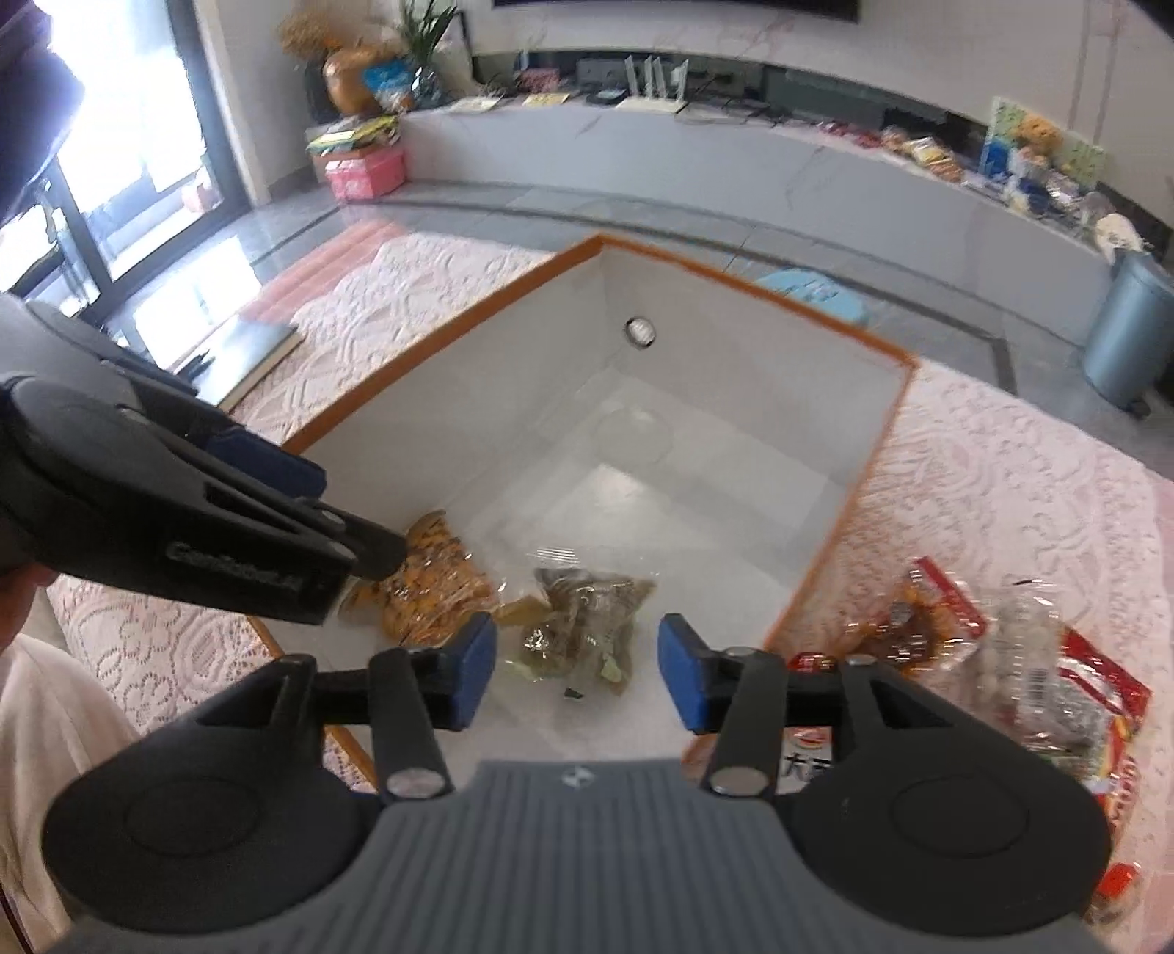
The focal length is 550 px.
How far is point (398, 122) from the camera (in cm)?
166.2
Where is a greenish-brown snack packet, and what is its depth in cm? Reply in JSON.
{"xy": [588, 617], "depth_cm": 25.9}
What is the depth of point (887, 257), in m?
1.303
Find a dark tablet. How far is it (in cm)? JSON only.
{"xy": [250, 353], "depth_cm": 45.8}
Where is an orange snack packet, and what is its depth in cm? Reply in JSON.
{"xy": [434, 588], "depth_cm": 28.1}
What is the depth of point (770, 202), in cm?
137.6
